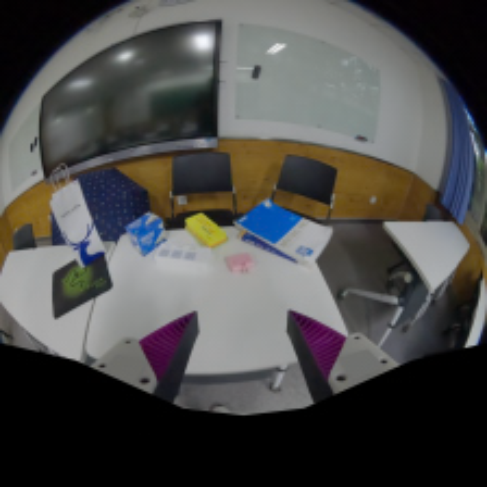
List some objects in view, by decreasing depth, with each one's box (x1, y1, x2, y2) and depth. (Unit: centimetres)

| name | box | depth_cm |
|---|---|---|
| black chair | [272, 154, 337, 220] | 133.2 |
| black chair | [167, 152, 237, 228] | 127.1 |
| blue book | [235, 200, 302, 246] | 70.2 |
| blue book | [239, 233, 298, 263] | 65.0 |
| yellow box | [185, 213, 228, 248] | 64.3 |
| pink sticky note pad | [226, 252, 254, 272] | 55.9 |
| blue tissue pack | [126, 213, 167, 257] | 54.8 |

